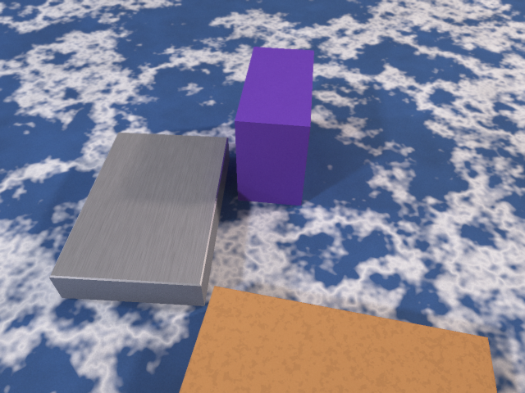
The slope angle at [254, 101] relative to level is 0°.
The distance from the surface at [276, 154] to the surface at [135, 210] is 9.3 cm.
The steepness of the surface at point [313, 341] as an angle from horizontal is 0°.
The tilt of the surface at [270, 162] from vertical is 0°.
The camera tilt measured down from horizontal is 46°.
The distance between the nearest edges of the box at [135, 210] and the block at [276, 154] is 1.1 cm.
